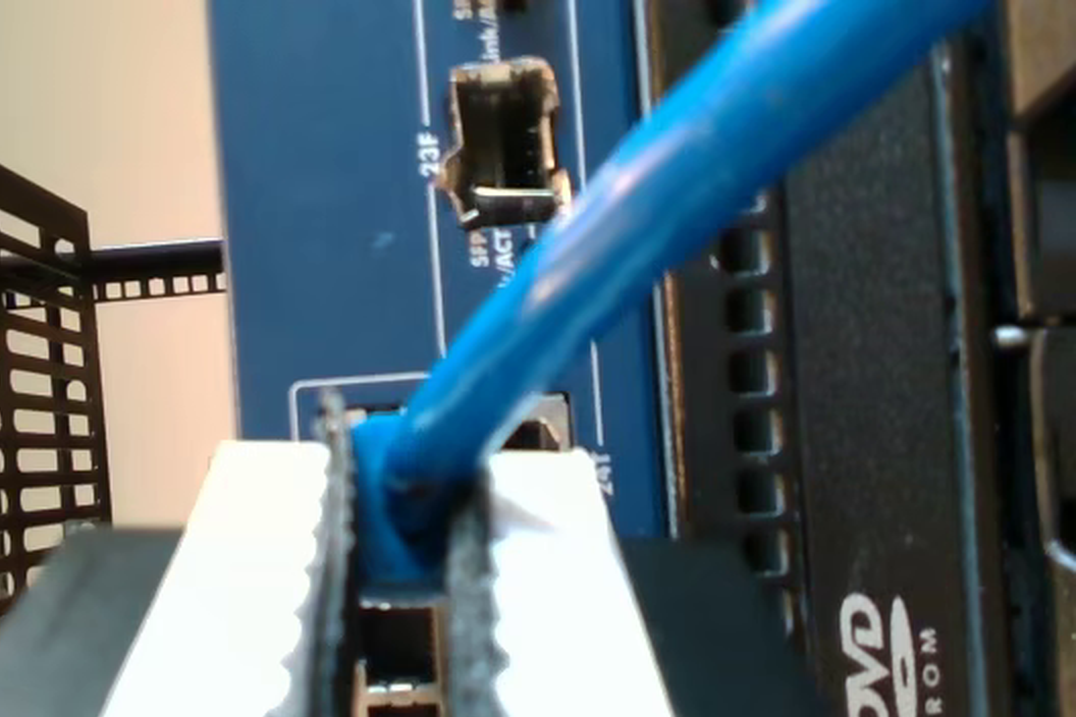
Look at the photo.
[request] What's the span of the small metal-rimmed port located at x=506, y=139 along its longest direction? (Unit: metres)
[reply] 0.017
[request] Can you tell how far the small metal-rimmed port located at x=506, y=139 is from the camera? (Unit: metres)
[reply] 0.135
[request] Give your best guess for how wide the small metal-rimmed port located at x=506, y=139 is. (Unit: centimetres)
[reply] 1.2
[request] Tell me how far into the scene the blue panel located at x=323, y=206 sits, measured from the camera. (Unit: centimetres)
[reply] 13.4
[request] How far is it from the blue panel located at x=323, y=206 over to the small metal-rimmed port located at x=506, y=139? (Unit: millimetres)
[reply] 21
